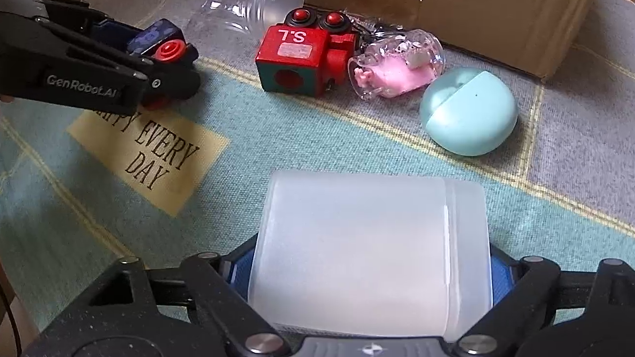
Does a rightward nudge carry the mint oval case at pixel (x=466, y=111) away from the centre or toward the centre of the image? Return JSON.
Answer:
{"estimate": "away from the centre"}
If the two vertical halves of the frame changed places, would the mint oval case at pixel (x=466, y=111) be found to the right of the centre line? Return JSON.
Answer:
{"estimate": "no"}
